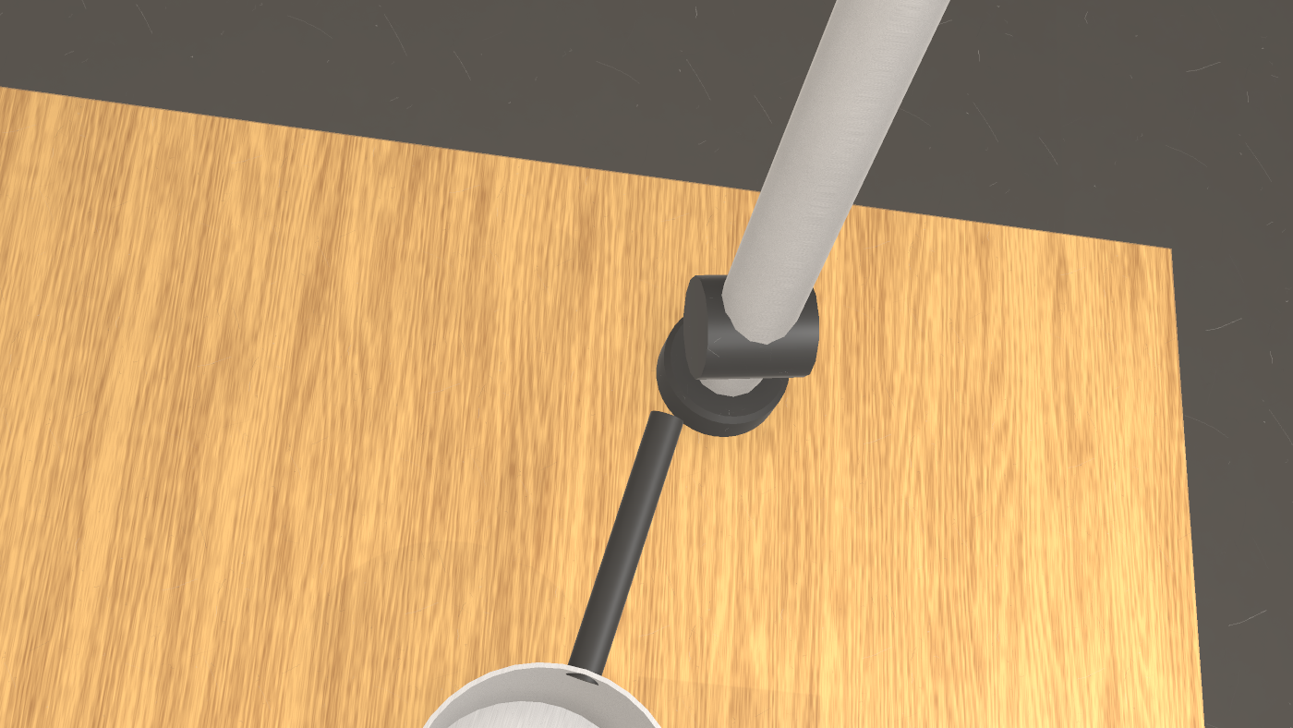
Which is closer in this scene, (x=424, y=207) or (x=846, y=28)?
(x=846, y=28)

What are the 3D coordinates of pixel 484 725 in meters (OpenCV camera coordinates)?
(-0.104, 0.232, 1.139)

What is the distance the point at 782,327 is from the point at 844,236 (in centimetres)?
21.6

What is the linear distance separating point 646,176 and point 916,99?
100.3cm

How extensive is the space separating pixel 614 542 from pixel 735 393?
173 millimetres

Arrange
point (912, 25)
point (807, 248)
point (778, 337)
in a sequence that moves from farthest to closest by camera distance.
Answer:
point (778, 337) → point (807, 248) → point (912, 25)

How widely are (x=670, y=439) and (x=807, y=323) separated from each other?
12.3 centimetres

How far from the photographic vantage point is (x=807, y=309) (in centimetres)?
115.2

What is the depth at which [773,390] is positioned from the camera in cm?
123.2

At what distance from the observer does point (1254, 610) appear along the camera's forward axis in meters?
2.064

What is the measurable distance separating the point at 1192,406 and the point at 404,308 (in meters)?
1.235

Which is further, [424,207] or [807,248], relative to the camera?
[424,207]

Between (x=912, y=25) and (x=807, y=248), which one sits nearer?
(x=912, y=25)

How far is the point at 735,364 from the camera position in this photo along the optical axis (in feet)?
3.776

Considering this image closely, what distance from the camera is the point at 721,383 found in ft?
3.957

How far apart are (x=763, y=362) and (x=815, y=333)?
0.127 ft

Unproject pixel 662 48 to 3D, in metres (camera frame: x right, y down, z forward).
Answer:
(0.020, -0.389, 2.194)

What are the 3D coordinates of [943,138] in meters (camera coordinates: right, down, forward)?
(0.372, -0.283, 2.224)

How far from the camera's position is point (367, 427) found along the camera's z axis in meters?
1.202

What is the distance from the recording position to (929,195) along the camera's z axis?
2.189 meters

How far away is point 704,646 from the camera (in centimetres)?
119.1

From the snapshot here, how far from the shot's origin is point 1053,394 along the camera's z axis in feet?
4.306

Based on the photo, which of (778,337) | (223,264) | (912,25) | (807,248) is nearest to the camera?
(912,25)
